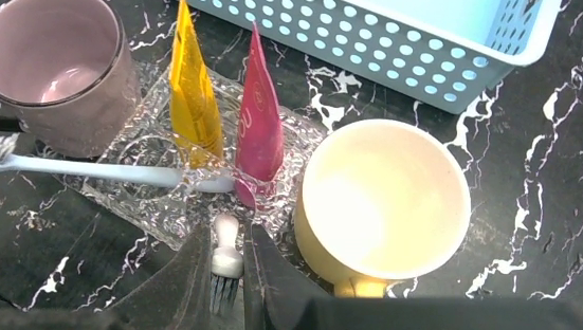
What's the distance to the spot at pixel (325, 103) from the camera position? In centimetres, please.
36.7

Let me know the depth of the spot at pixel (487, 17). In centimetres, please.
41.2

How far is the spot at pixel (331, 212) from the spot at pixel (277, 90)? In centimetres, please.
16.6

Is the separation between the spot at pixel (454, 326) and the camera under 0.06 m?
yep

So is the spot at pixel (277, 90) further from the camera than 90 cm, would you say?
nope

